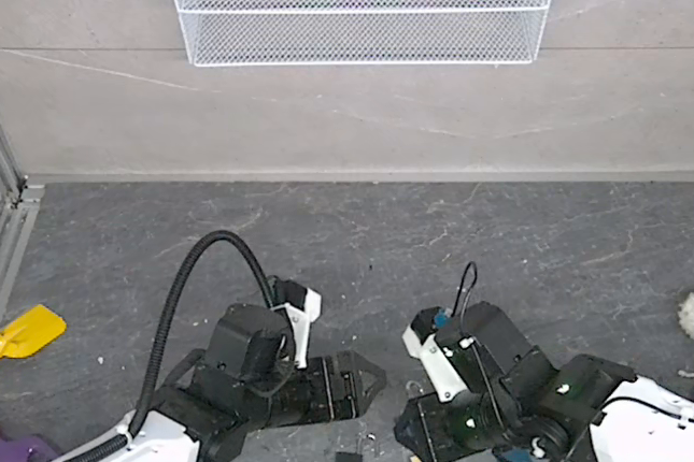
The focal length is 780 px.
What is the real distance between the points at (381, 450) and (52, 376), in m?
0.435
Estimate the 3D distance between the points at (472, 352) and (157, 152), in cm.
74.1
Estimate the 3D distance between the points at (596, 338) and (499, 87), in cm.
38.3
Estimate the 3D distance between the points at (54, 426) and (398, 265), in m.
0.502
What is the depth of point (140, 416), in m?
0.605
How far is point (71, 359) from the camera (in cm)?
102.8
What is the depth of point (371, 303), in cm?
108.9
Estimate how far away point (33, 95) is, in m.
1.141
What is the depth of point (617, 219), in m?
1.188
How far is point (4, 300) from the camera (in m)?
1.096
